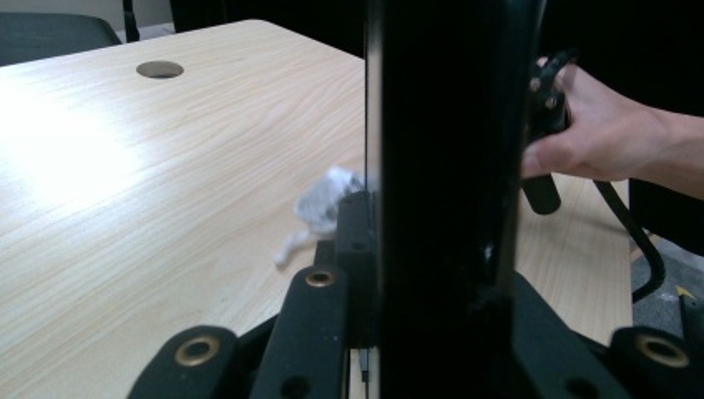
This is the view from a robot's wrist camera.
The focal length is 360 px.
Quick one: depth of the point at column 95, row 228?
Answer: approximately 239 mm
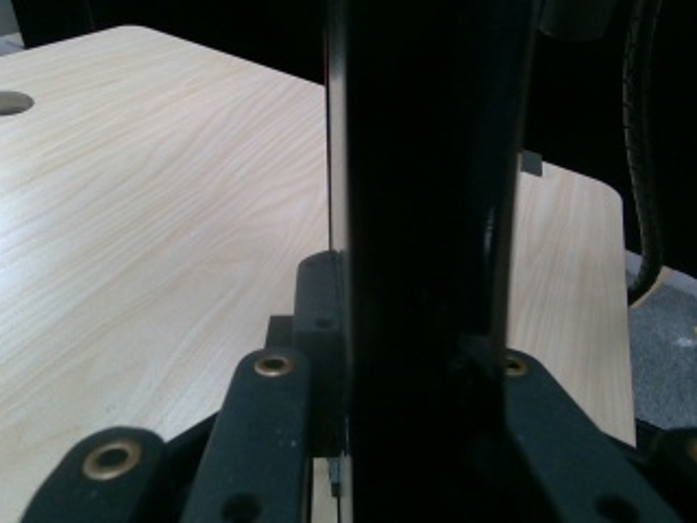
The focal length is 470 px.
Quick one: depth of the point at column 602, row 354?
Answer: approximately 298 mm
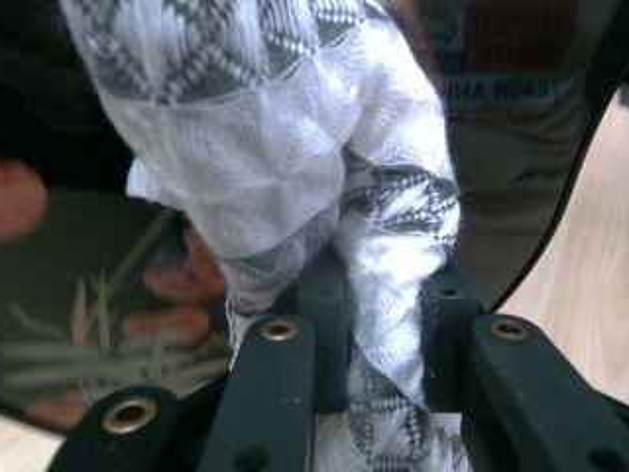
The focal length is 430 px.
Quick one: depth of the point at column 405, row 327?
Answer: approximately 78 mm
